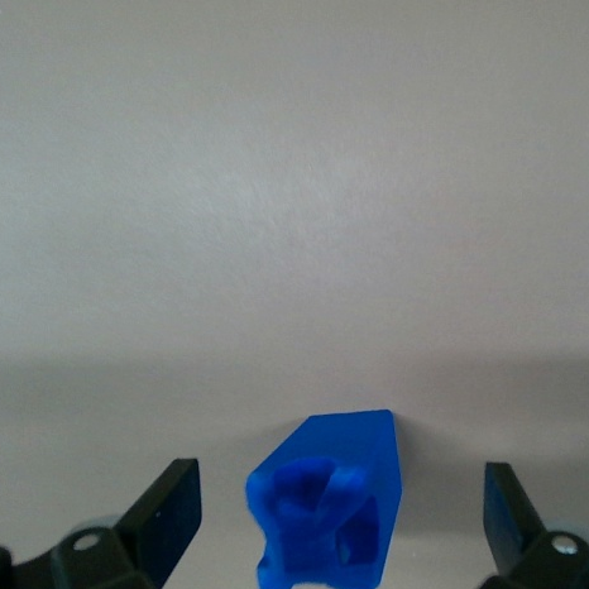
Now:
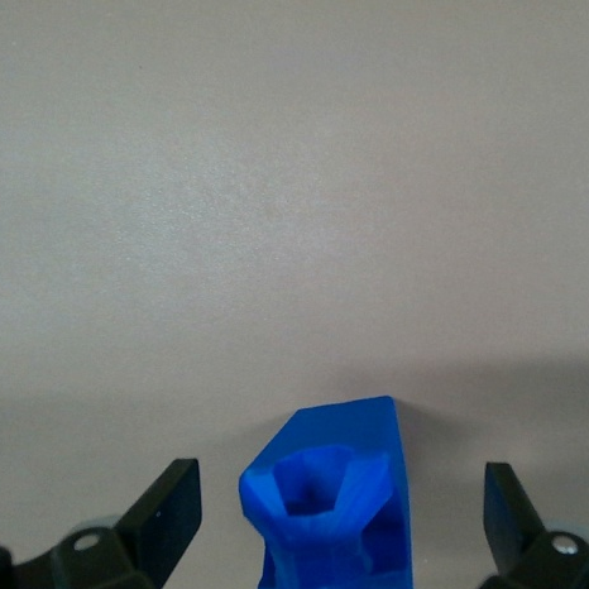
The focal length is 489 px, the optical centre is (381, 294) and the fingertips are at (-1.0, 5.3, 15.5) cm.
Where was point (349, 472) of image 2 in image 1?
[331, 482]
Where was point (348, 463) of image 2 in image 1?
[332, 474]
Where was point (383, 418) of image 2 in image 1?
[378, 432]
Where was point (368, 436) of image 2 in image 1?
[359, 449]
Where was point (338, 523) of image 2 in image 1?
[318, 524]
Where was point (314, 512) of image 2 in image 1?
[303, 513]
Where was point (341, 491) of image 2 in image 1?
[323, 497]
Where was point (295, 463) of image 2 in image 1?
[294, 469]
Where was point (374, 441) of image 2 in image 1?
[360, 455]
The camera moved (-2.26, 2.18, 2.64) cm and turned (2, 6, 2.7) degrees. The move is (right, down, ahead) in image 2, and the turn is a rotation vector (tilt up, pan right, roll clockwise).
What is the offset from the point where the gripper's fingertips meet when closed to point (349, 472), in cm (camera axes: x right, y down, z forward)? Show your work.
In image 1: (331, 482)
Lens distortion: small
Corrected for the turn = (331, 482) rotated by (-2, -6, -2.7) degrees = (287, 508)
Shift in x = 287 - 349 = -62 px
Pixels from centre = 287 - 381 = -94 px
Depth = (focal length * move right - pixels from centre * move ahead) / shift = (489 * (-2.26) - (-94) * 2.64) / (-62) = (-1105.14 - (-248.16)) / (-62) = -856.98 / (-62) = 13.8 cm
Right of the camera = (x - centre x) * depth / focal length = (349 - 381) * 13.8 / 489 = -0.9 cm
Down from the camera = (y - centre y) * depth / focal length = (472 - 294) * 13.8 / 489 = 5.0 cm
Offset = (right, down, depth) - fingertips = (-0.9, 5.0, 13.8) - (-1.0, 5.3, 15.5) = (0.1, -0.3, -1.7) cm
Would the fingertips close on that exact spot? yes
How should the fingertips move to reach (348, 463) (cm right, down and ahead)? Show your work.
In image 1: (332, 474)
Lens distortion: small
Corrected for the turn = (332, 474) rotated by (-2, -6, -2.7) degrees = (288, 500)
Shift in x = 288 - 348 = -60 px
Pixels from centre = 288 - 381 = -93 px
Depth = (focal length * move right - pixels from centre * move ahead) / shift = (489 * (-2.26) - (-93) * 2.64) / (-60) = (-1105.14 - (-245.52)) / (-60) = -859.62 / (-60) = 14.3 cm
Right of the camera = (x - centre x) * depth / focal length = (348 - 381) * 14.3 / 489 = -1.0 cm
Down from the camera = (y - centre y) * depth / focal length = (463 - 294) * 14.3 / 489 = 4.9 cm
Offset = (right, down, depth) - fingertips = (-1.0, 4.9, 14.3) - (-1.0, 5.3, 15.5) = (0.0, -0.4, -1.2) cm
Would the fingertips close on that exact spot? yes
